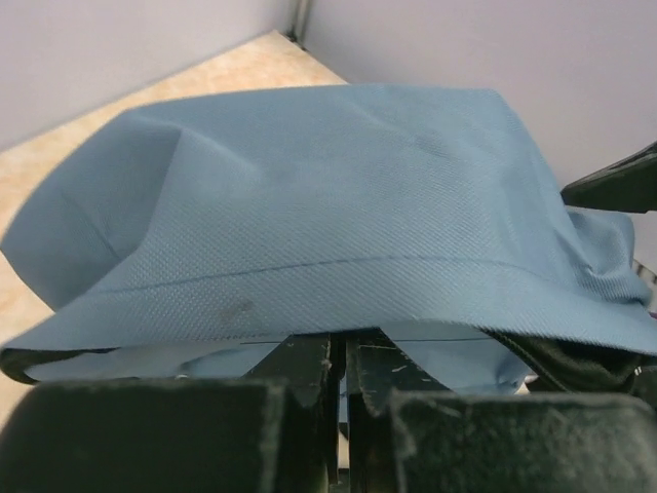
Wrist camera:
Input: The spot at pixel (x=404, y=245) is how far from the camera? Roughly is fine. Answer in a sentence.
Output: Relative to the camera, the spot at pixel (x=404, y=245) sits at a depth of 10 cm.
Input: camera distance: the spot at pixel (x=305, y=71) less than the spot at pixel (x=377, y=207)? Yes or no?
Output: No.
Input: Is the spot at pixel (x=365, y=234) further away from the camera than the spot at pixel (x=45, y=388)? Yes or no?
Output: Yes.
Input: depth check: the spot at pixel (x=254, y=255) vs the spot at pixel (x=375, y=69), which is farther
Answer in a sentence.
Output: Depth comparison of the spot at pixel (x=254, y=255) and the spot at pixel (x=375, y=69): the farther is the spot at pixel (x=375, y=69).
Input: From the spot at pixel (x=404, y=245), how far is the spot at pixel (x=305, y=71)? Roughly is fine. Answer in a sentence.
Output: Going straight from the spot at pixel (x=404, y=245) to the spot at pixel (x=305, y=71) covers 77 cm.
